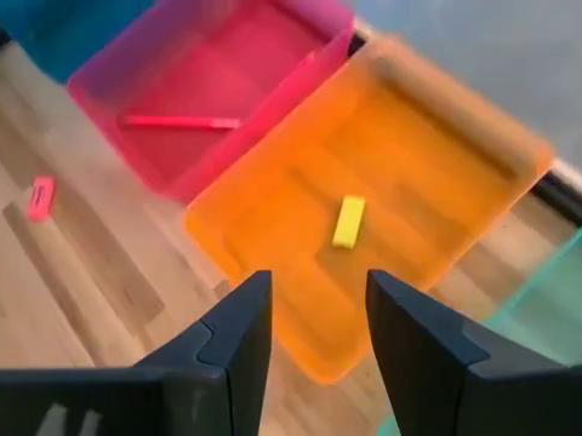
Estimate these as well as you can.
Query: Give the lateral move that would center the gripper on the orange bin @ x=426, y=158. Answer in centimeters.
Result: 12.5 centimeters right
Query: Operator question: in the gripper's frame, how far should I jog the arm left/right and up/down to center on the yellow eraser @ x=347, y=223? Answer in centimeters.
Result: 4.5 centimeters right and 7.7 centimeters down
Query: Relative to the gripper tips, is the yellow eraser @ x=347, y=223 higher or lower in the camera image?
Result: higher
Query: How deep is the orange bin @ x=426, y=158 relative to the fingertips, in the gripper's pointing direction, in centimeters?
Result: about 28.3 centimeters
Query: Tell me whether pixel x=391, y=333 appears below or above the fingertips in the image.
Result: below
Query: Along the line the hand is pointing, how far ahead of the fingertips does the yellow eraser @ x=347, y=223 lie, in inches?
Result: about 9.8 inches
